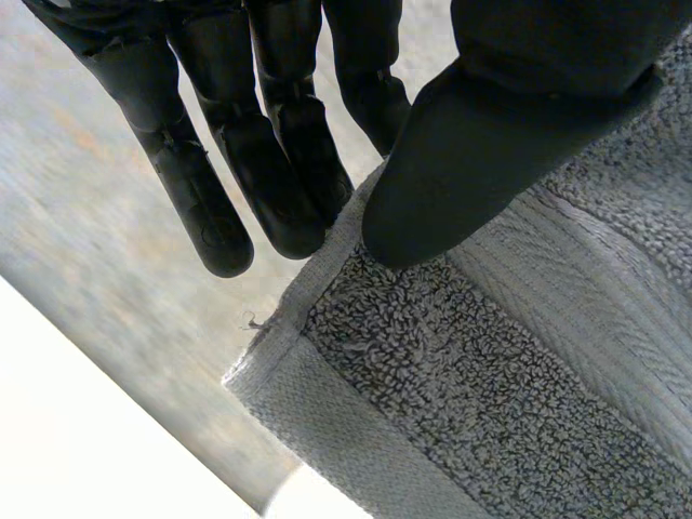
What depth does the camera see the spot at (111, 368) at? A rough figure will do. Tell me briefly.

Seen from the camera, the spot at (111, 368) lies at a depth of 63 cm.

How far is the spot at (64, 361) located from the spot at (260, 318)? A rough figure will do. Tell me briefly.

The estimated distance from the spot at (260, 318) to the spot at (64, 361) is 28 cm.

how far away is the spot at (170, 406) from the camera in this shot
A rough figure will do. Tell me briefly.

The spot at (170, 406) lies at roughly 65 cm from the camera.

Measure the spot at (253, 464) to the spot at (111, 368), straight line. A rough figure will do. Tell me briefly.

distance from the spot at (253, 464) to the spot at (111, 368) is roughly 26 cm

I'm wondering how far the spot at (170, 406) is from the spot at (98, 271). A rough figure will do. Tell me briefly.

The distance separating the spot at (98, 271) and the spot at (170, 406) is roughly 23 cm.

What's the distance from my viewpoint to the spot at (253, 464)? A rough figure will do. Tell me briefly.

The estimated depth of the spot at (253, 464) from the camera is 67 cm.

